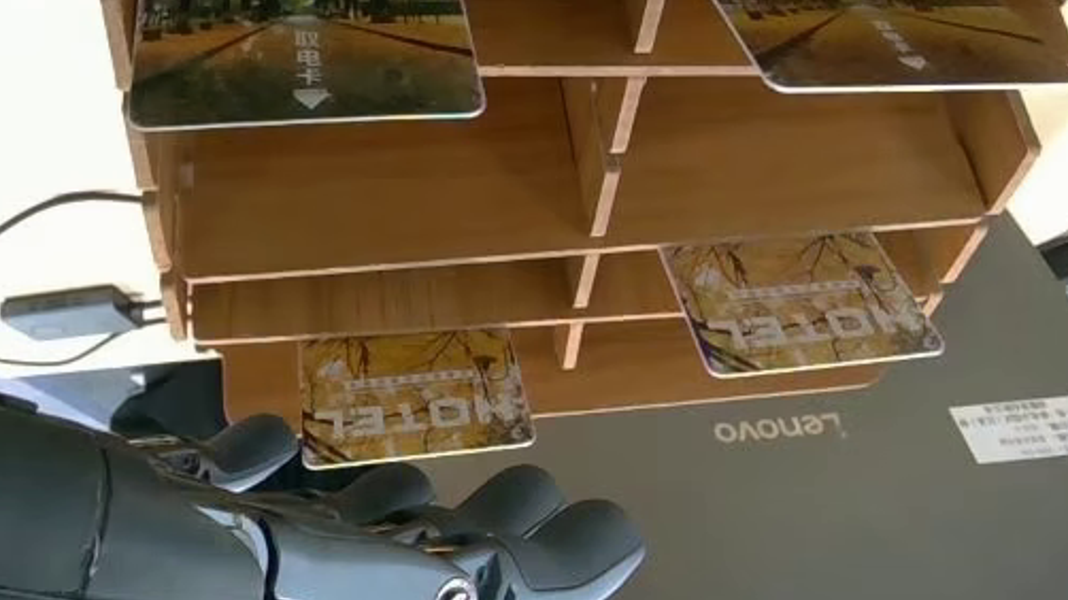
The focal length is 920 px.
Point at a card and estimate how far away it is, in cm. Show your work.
Position in the image: (411, 396)
Edge pixels: (303, 406), (521, 381)
Size in the image = sqrt((521 - 303)**2 + (406 - 381)**2) = 219 px
True size ~ 5.2 cm
Depth = focal length * true size / size in the image = 920 * 5.2 / 219 = 21.8 cm
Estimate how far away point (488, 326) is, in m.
0.230
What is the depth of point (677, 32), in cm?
18.1
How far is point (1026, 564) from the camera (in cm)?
36.5
